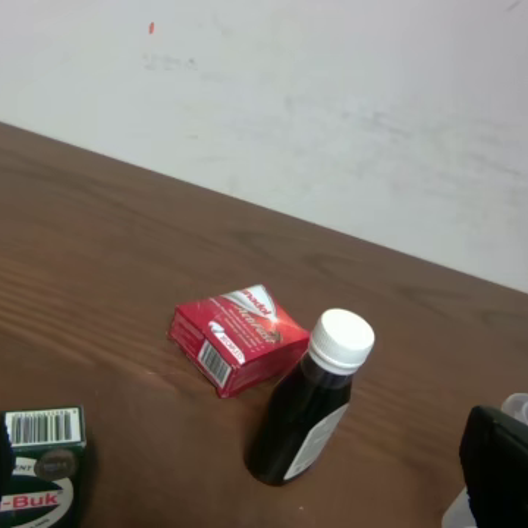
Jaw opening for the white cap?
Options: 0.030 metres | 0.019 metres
0.030 metres
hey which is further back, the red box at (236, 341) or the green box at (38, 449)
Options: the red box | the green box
the red box
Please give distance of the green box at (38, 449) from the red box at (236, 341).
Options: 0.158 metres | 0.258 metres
0.158 metres
